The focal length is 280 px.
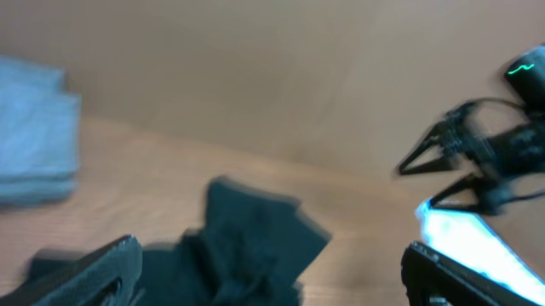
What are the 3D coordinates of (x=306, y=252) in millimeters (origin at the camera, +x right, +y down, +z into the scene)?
(57, 173, 485)

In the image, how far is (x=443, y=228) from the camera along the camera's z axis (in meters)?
0.744

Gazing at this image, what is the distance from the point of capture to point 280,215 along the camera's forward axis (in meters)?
0.543

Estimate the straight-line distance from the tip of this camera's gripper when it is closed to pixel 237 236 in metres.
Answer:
0.296

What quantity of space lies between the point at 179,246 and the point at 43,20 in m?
0.451

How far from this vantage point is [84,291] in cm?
6.8

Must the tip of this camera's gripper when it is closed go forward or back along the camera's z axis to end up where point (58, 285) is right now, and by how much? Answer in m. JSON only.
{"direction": "back", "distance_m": 0.035}

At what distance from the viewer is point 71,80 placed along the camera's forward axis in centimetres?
52.8

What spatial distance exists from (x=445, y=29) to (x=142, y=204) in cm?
73.9

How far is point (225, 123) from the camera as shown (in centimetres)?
65.1

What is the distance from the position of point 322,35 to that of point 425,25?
0.807 ft

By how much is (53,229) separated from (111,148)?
204 mm

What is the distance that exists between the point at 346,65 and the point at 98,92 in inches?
20.91

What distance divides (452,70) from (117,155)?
80.4 cm

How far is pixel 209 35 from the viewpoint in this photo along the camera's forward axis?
535 millimetres

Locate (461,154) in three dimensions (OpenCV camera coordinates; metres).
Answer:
(0.218, 0.000, 0.320)

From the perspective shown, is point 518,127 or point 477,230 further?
point 477,230

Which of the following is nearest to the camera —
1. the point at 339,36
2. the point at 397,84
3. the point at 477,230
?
the point at 339,36

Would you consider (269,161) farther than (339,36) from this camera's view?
Yes

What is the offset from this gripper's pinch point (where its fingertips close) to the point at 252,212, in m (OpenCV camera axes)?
(-0.039, 0.076, 0.425)

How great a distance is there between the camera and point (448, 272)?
2.82 inches

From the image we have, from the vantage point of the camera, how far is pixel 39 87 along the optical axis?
46.0cm

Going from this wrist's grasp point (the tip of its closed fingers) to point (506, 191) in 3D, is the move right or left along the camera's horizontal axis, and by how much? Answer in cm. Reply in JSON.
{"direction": "right", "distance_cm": 27.6}

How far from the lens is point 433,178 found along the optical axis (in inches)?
36.99

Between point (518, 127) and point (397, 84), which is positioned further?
point (397, 84)

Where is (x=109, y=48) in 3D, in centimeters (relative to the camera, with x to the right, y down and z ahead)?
(-30.6, -19.7, 51.0)

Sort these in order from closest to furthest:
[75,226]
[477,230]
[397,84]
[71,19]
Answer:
[75,226] → [71,19] → [397,84] → [477,230]
